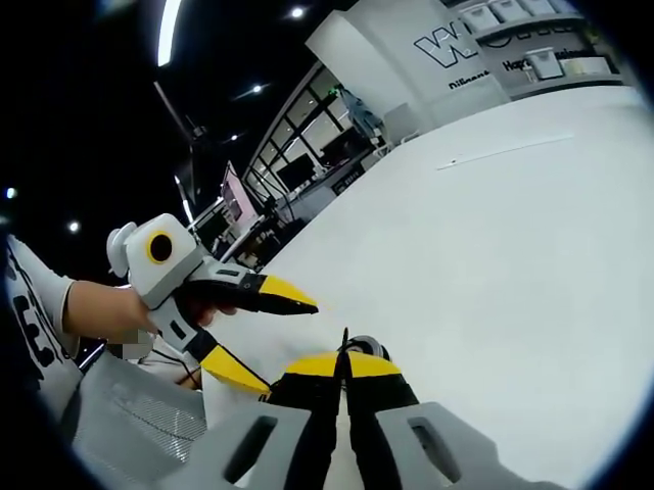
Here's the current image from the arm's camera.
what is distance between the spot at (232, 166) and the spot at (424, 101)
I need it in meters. Roughly 2.039 m.
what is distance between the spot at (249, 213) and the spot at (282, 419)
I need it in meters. Roughly 0.780 m.
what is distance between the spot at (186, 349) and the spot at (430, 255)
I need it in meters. Roughly 0.229 m.
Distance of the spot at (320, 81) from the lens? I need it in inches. Estimated at 105.9 in.
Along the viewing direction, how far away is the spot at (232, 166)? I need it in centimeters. Around 65.2 cm.
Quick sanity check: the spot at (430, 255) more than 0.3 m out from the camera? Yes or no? No
